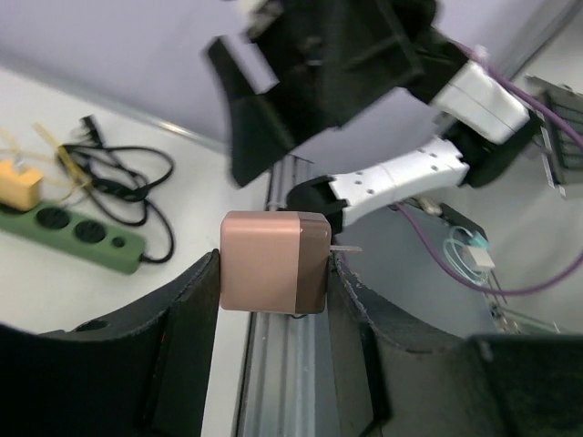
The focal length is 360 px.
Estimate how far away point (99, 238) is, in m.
0.439
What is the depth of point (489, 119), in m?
0.428
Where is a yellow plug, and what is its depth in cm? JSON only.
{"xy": [19, 182], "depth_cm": 39.2}
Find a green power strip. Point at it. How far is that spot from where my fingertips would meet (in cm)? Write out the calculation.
Where the fingertips would meet: at (276, 263), depth ≈ 14.9 cm
Green power strip: at (49, 225), depth ≈ 42.2 cm
Ahead = object depth - fingertip depth = 42.2 - 14.9 = 27.3 cm
Right of the fingertips ≈ -28.2 cm
Down from the fingertips ≈ -1.2 cm
Total distance = sqrt(ahead^2 + right^2 + down^2) = sqrt(27.3^2 + (-28.2)^2 + (-1.2)^2) = 39.3 cm
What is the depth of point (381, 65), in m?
0.207
